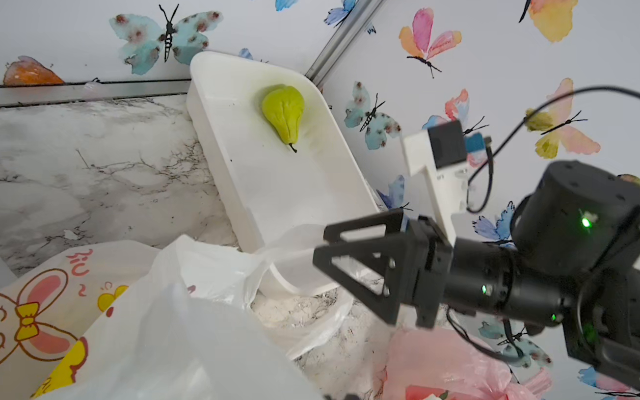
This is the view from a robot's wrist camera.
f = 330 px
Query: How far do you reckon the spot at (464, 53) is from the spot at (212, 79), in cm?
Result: 44.6 cm
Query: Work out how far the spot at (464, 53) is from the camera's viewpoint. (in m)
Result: 0.615 m
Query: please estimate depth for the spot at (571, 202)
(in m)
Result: 0.192 m
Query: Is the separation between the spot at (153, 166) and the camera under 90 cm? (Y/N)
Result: Y
